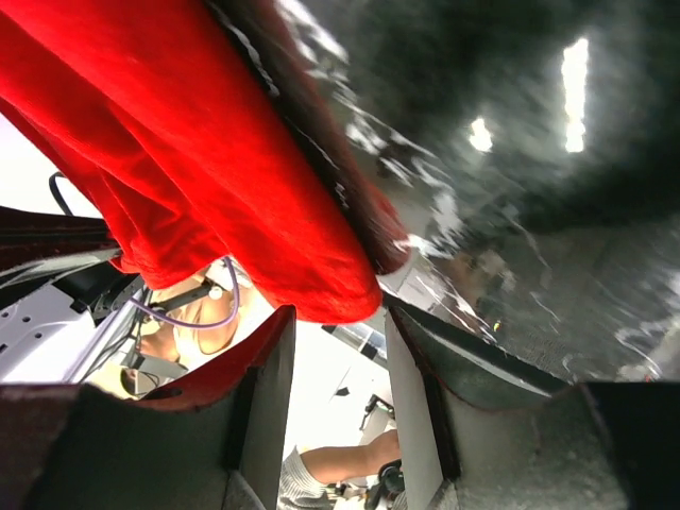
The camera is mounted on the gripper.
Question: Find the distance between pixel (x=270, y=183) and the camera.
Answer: approximately 94 mm

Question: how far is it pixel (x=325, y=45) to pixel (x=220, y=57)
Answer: approximately 22 mm

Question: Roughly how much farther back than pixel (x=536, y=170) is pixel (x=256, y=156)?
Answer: approximately 33 mm

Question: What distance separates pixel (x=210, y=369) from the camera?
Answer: approximately 89 mm

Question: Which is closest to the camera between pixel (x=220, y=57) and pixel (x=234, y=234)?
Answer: pixel (x=220, y=57)

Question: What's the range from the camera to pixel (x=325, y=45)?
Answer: approximately 55 mm

